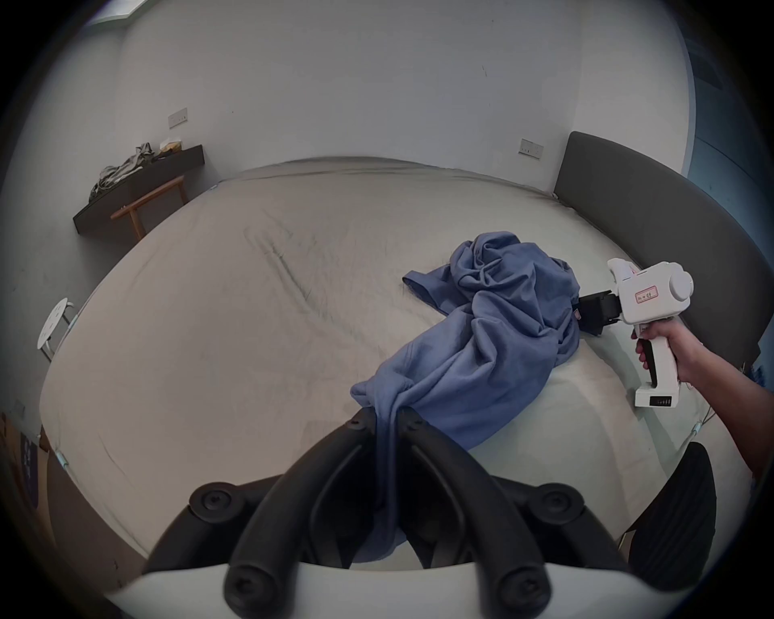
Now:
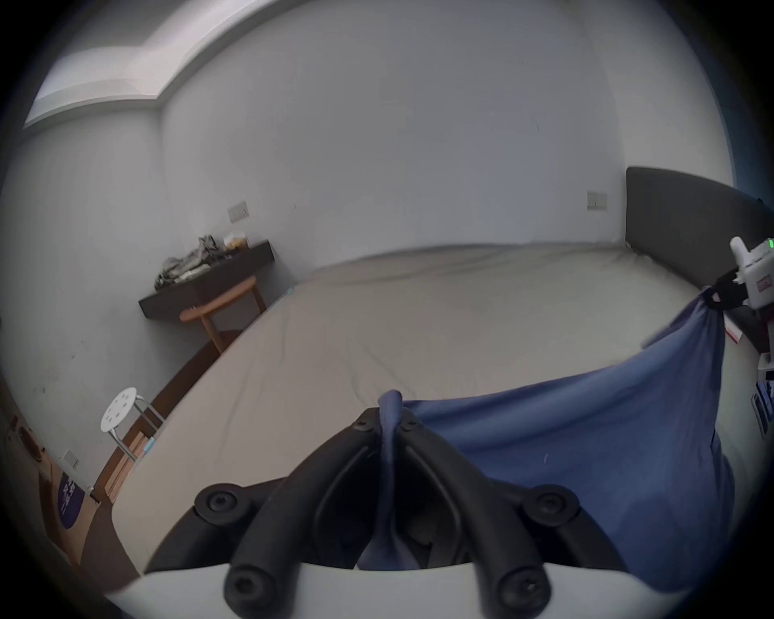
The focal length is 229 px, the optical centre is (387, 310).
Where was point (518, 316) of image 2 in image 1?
[409, 201]
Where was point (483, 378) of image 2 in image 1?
[357, 229]
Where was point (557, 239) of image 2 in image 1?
[481, 171]
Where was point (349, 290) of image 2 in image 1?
[266, 182]
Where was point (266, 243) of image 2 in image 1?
[199, 147]
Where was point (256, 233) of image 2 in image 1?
[191, 138]
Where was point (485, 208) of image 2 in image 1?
[413, 130]
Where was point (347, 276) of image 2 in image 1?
[269, 173]
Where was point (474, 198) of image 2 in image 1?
[405, 118]
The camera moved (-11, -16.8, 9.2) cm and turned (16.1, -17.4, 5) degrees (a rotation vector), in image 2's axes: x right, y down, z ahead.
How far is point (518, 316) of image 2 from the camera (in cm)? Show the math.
Match in image 1: (409, 201)
Lens distortion: too large to triangulate
Estimated depth ≈ 54.6 cm
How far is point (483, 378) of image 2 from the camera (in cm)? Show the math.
Match in image 1: (357, 229)
Lens distortion: too large to triangulate
Estimated depth ≈ 40.2 cm
